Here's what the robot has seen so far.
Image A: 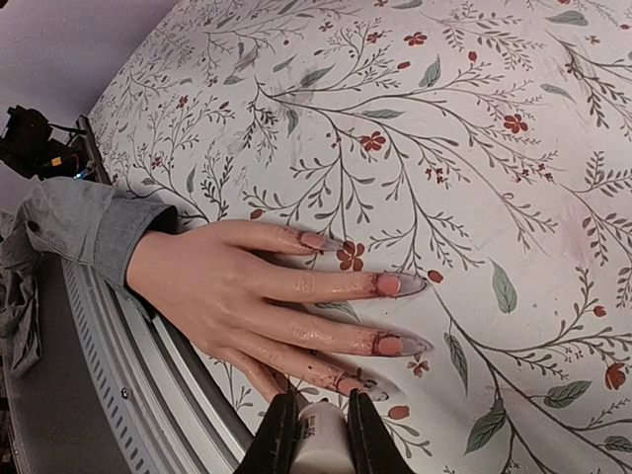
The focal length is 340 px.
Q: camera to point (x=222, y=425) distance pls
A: Close to 0.19 meters.
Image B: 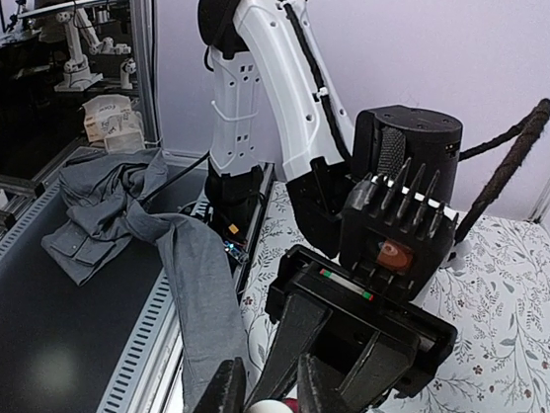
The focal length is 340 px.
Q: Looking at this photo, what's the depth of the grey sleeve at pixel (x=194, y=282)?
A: Estimated at 0.46 meters.
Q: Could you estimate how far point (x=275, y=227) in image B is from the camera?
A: Maybe 0.63 meters.
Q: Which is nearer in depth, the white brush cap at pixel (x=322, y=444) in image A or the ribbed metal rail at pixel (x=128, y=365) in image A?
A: The white brush cap is in front.
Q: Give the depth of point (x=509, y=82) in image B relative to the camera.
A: Point (x=509, y=82) in image B sits about 0.56 meters away.
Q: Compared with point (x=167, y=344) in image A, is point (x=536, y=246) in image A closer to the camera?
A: Yes.
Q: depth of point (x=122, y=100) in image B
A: Estimated at 0.78 meters.
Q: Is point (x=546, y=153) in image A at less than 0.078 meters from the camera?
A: No.
